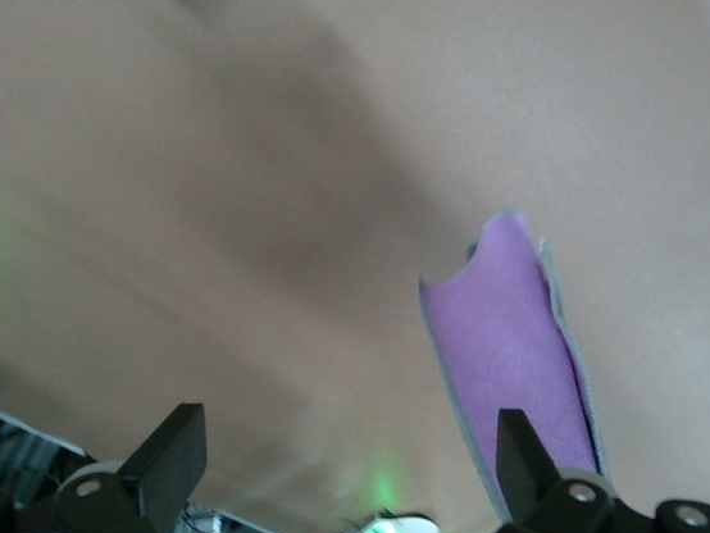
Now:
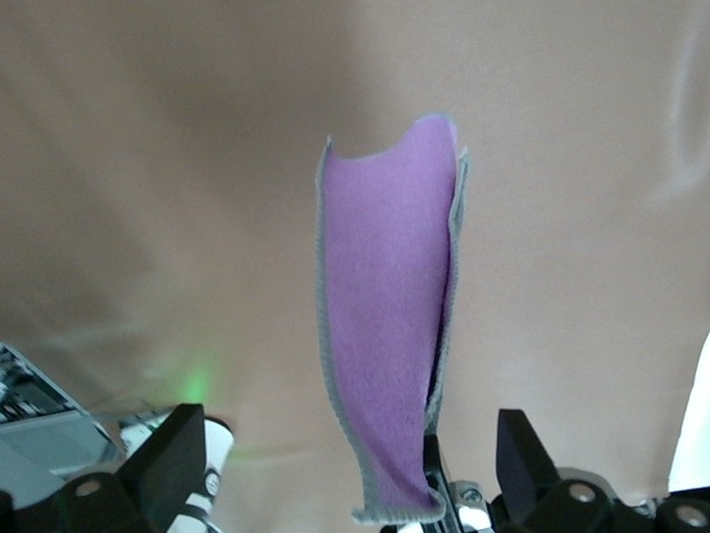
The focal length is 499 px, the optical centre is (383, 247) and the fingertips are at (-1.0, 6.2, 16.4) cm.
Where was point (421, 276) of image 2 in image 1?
[550, 383]
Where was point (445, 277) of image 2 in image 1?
[573, 375]
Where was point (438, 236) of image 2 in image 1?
[550, 334]
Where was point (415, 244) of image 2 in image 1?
[532, 351]
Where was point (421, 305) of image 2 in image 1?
[562, 415]
